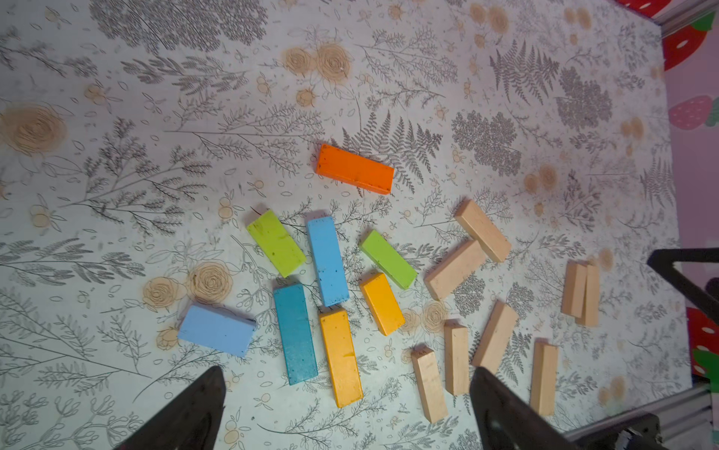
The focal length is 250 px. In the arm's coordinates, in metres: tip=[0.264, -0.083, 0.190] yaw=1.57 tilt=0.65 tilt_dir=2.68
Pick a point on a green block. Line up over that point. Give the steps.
Green block: at (378, 249)
Going straight down, the gripper lands at: (297, 305)
Offset right in the image ≈ 0.089 m
Offset up in the image ≈ 0.053 m
Image right, in the arm's axes = (cos(yaw), sin(yaw)) = (cos(1.57), sin(1.57)) = (0.001, 1.000)
Image up, in the arm's axes = (-sin(yaw), cos(yaw)) = (-1.000, 0.001)
Move = offset right × image right + offset up × image up = 0.089 × (0.001, 1.000) + 0.053 × (-1.000, 0.001) = (-0.053, 0.089) m
New position = tip + move = (0.264, -0.083) + (-0.053, 0.089) = (0.211, 0.006) m
Distance to move = √((-0.053)² + 0.089²) = 0.104 m
Lined up already (within 0.02 m)? 0.104 ≥ 0.02, so no
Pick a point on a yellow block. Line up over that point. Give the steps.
Yellow block: at (375, 288)
Going straight down, the gripper lands at: (297, 305)
Offset right in the image ≈ 0.085 m
Offset up in the image ≈ 0.013 m
Image right, in the arm's axes = (cos(yaw), sin(yaw)) = (cos(1.57), sin(1.57)) = (0.001, 1.000)
Image up, in the arm's axes = (-sin(yaw), cos(yaw)) = (-1.000, 0.001)
Move = offset right × image right + offset up × image up = 0.085 × (0.001, 1.000) + 0.013 × (-1.000, 0.001) = (-0.013, 0.085) m
New position = tip + move = (0.264, -0.083) + (-0.013, 0.085) = (0.251, 0.002) m
Distance to move = √((-0.013)² + 0.085²) = 0.086 m
Lined up already (within 0.02 m)? 0.086 ≥ 0.02, so no
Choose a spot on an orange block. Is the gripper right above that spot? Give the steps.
Orange block: at (340, 164)
Going straight down, the gripper lands at: (297, 305)
Offset right in the image ≈ 0.043 m
Offset up in the image ≈ 0.138 m
Image right, in the arm's axes = (cos(yaw), sin(yaw)) = (cos(1.57), sin(1.57)) = (0.001, 1.000)
Image up, in the arm's axes = (-sin(yaw), cos(yaw)) = (-1.000, 0.001)
Move = offset right × image right + offset up × image up = 0.043 × (0.001, 1.000) + 0.138 × (-1.000, 0.001) = (-0.138, 0.043) m
New position = tip + move = (0.264, -0.083) + (-0.138, 0.043) = (0.126, -0.040) m
Distance to move = √((-0.138)² + 0.043²) = 0.145 m
Lined up (within 0.02 m)? 0.145 ≥ 0.02, so no
